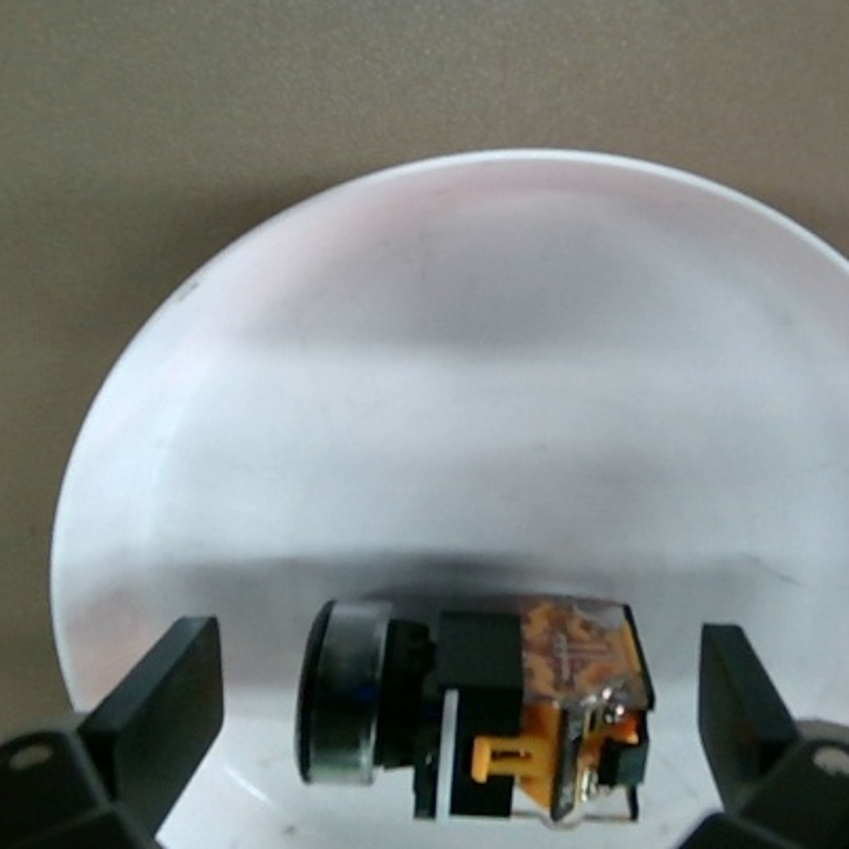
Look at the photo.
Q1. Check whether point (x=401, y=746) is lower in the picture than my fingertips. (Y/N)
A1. Y.

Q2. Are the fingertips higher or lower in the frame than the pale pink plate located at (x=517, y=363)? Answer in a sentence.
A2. The fingertips are lower in the frame.

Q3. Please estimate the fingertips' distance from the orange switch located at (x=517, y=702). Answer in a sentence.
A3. Distance from the claw tips to the orange switch located at (x=517, y=702) is estimated at 1.9 centimetres.

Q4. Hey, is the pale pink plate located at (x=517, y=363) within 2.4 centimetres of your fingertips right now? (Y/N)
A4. N

